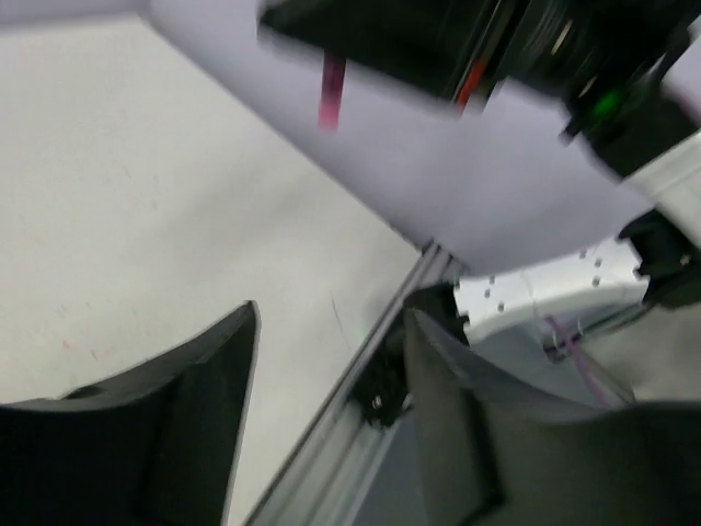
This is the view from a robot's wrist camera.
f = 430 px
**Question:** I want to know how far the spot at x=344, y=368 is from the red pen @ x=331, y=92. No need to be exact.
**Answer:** Approximately 18 inches.

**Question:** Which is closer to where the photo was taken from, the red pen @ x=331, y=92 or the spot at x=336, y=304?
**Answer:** The red pen @ x=331, y=92.

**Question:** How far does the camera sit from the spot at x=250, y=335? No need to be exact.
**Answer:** Approximately 5 inches.

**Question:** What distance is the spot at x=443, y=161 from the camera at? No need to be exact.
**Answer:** Approximately 29 inches.

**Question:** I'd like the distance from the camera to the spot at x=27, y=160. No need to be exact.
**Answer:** Approximately 21 inches.

